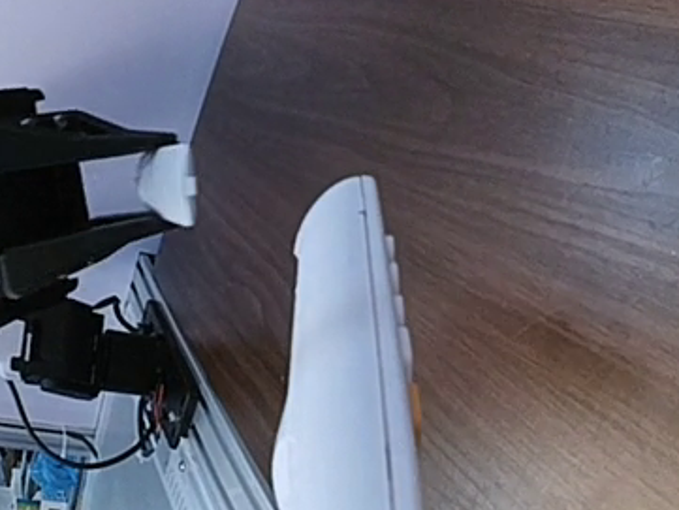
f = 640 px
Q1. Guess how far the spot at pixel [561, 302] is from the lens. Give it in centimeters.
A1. About 24.5 cm.

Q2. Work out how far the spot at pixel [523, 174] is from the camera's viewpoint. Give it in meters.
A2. Looks like 0.276 m.

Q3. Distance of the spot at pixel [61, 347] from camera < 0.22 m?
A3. No.

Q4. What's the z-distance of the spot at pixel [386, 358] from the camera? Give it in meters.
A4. Its depth is about 0.093 m.

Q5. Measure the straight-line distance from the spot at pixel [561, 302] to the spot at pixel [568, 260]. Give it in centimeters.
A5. It's about 1.7 cm.

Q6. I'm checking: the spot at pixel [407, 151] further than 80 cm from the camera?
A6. No.

